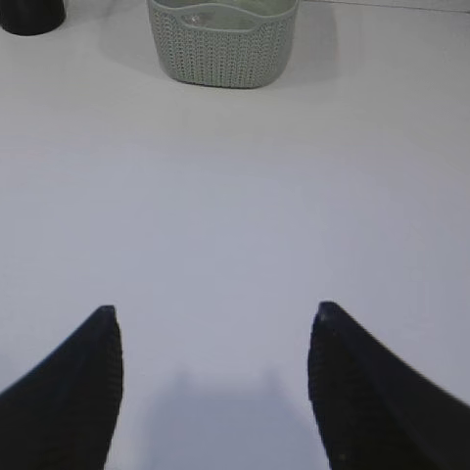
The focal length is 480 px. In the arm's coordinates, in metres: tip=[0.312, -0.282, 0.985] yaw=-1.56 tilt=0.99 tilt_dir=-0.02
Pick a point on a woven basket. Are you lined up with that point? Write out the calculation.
Woven basket: pixel (221, 15)
Spot straight below the gripper: (189, 441)
Gap right in the picture ≈ 0.023 m
Gap up in the picture ≈ 0.354 m
Picture right, in the arm's axes = (cos(yaw), sin(yaw)) = (cos(-1.56), sin(-1.56)) = (0.011, -1.000)
Picture up, in the arm's axes = (-sin(yaw), cos(yaw)) = (1.000, 0.011)
Move = gap right × picture right + gap up × picture up = 0.023 × (0.011, -1.000) + 0.354 × (1.000, 0.011) = (0.354, -0.019) m
New position = tip + move = (0.312, -0.282) + (0.354, -0.019) = (0.666, -0.301) m
Distance to move = √(0.354² + (-0.019)²) = 0.355 m
Lined up (within 0.02 m)? 0.355 ≥ 0.02, so no
